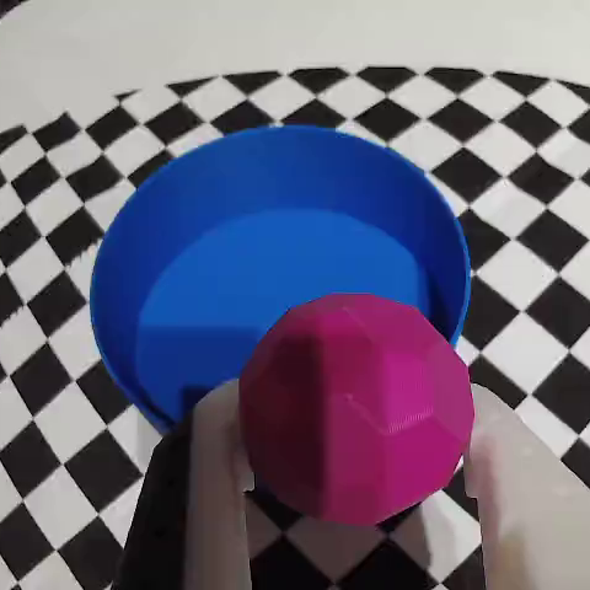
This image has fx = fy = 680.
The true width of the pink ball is 3.6 cm.
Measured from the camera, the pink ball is 9.1 cm away.
